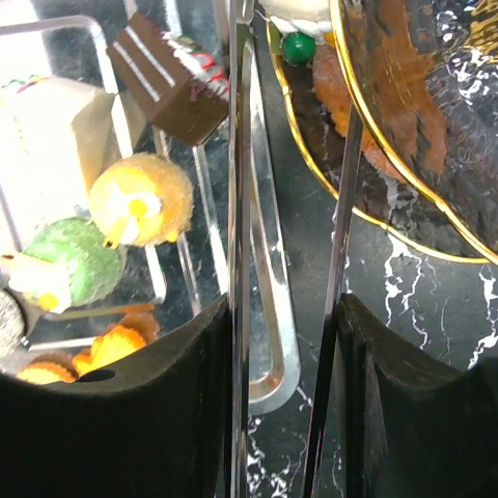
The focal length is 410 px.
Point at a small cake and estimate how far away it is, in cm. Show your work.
Location: (140, 201)
Opposite edges: (89, 201), (192, 197)
Size in the image = √((192 − 89)² + (201 − 197)²) = 103 px
Actual size ≈ 5.6 cm
Depth = focal length × actual size / size in the image = 410 × 5.6 / 103 = 22.3 cm
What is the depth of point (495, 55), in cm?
22.1
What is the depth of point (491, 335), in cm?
28.5
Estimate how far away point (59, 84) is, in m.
0.209
